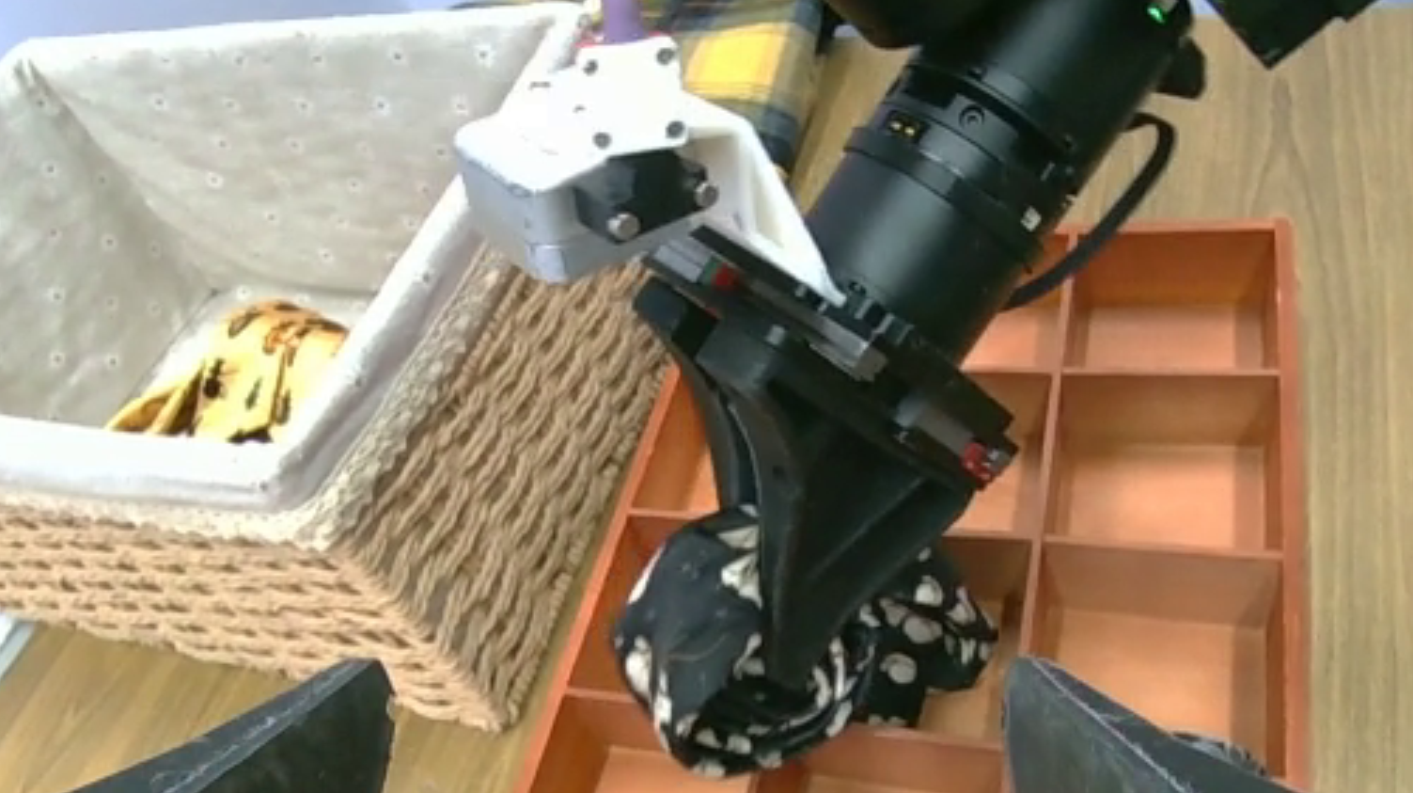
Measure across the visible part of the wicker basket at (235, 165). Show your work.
Actual size ≈ 30.2 cm
Edges: (243, 26), (243, 664)
Size in pixels = 664 - 26 = 638 px
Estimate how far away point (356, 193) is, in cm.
57.8
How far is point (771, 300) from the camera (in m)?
0.254
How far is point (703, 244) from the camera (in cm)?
24.6
